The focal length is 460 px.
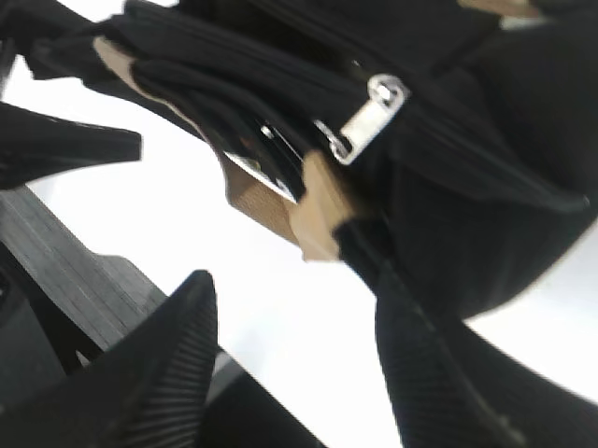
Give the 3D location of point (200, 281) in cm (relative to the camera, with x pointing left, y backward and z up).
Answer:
(2.4, -10.7, -1.7)

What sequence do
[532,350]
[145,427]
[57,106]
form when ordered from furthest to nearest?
[57,106], [532,350], [145,427]

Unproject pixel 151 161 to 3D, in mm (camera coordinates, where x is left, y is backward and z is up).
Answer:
(142, -437, 44)

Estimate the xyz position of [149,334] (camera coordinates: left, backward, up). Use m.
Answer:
(0.028, -0.085, -0.024)

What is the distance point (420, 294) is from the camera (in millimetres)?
103

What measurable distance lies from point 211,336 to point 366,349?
0.231m

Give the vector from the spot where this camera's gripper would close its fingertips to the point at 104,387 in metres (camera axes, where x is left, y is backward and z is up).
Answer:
(0.028, 0.053, -0.001)

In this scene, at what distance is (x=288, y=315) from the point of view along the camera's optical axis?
0.358 meters

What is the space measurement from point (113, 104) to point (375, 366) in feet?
1.169

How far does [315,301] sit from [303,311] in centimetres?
1.4

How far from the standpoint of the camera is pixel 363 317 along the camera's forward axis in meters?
0.324

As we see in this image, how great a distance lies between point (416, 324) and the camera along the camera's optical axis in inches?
3.61

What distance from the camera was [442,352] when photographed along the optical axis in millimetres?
81

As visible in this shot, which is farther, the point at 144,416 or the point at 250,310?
the point at 250,310

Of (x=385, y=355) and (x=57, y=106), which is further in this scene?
(x=57, y=106)

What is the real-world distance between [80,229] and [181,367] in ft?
1.502

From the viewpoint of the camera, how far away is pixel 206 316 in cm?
10.6

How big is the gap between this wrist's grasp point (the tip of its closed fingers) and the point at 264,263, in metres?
0.251

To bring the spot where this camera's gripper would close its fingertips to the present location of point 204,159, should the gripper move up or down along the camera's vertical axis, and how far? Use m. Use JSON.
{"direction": "up", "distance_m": 0.068}

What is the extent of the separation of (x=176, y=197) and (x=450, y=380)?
37.5 cm

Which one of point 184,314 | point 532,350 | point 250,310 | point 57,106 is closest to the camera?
point 184,314

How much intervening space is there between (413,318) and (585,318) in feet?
0.709

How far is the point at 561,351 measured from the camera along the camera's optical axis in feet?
0.862

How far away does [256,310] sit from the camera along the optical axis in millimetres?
373

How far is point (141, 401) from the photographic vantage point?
2.52 inches

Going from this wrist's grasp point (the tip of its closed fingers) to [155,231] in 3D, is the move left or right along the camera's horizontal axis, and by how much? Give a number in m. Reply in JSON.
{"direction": "left", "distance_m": 0.136}

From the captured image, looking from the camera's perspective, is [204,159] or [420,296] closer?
[420,296]
